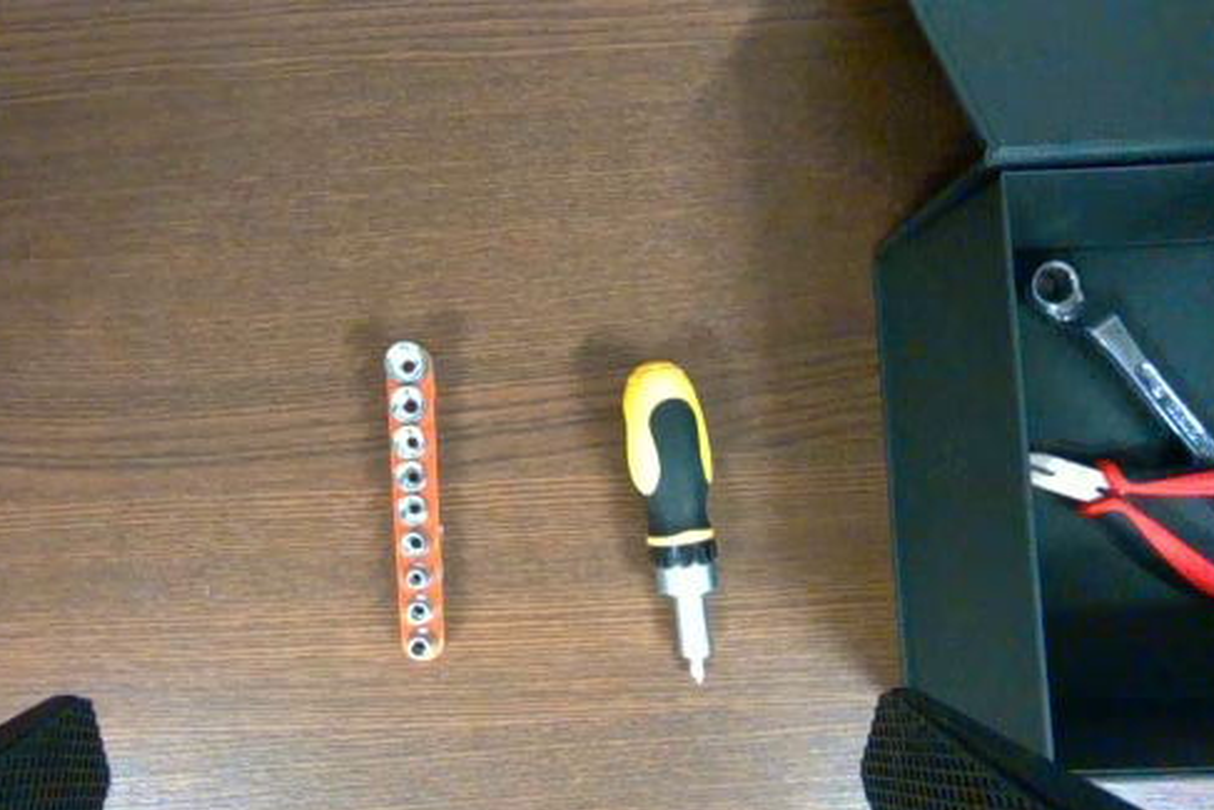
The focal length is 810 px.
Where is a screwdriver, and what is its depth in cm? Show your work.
Position in the image: (669, 437)
Edges: (655, 361), (702, 684)
Span in pixels = √((702 − 655)² + (684 − 361)²) = 326 px
True span ≈ 12.4 cm
Depth = focal length × true span / span in pixels = 810 × 12.4 / 326 = 30.8 cm
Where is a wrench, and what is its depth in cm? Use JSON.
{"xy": [1055, 282], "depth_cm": 31.0}
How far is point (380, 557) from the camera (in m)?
0.32
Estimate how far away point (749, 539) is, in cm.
31.4
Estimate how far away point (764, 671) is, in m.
0.31
